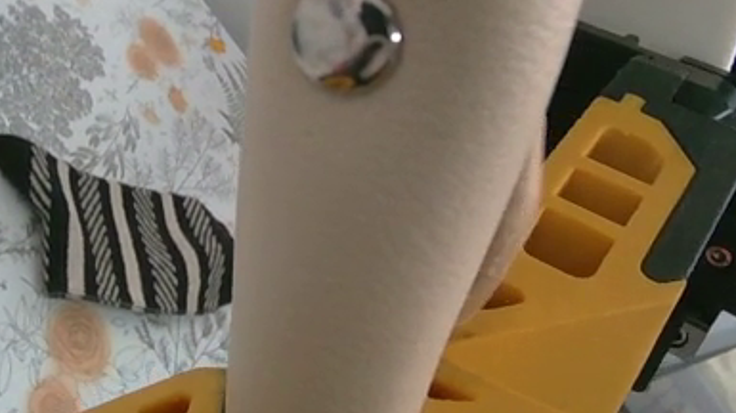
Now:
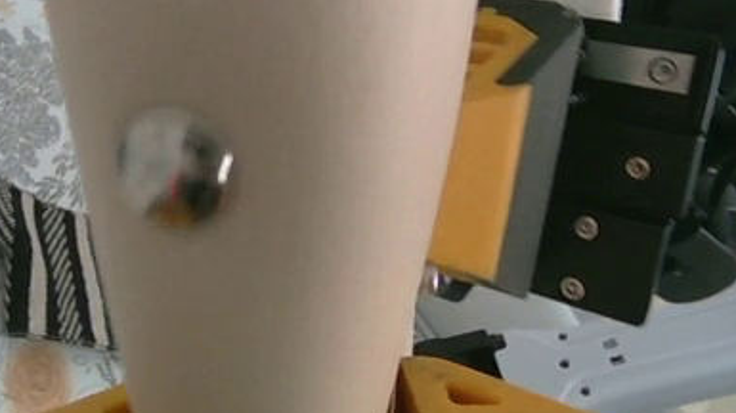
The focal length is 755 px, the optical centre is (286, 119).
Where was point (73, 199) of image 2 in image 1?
[107, 169]
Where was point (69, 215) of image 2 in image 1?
[103, 183]
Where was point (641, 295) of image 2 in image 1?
moved
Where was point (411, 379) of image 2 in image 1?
on the gripper
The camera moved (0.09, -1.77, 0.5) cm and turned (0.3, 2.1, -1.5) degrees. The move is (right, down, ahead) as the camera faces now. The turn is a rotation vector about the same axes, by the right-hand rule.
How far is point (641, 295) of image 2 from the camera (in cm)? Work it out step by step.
Match in image 1: it moved, so can't triangulate
Estimated depth ≈ 16.7 cm
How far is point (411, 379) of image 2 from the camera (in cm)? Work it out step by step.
Match in image 1: it moves with the camera, so can't triangulate
Estimated depth ≈ 8.3 cm
